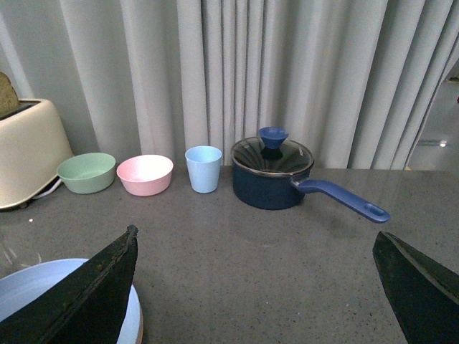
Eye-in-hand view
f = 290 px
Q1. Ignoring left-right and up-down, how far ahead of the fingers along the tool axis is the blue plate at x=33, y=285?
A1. It's 177 mm.

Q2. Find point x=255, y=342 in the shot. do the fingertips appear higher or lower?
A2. In the shot, the fingertips appear higher than point x=255, y=342.

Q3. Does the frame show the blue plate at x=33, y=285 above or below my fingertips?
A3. In the frame, the blue plate at x=33, y=285 is below the fingertips.

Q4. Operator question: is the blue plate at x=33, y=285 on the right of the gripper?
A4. No

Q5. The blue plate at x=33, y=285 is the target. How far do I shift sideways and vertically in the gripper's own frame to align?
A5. It's 272 mm to the left and 248 mm down.

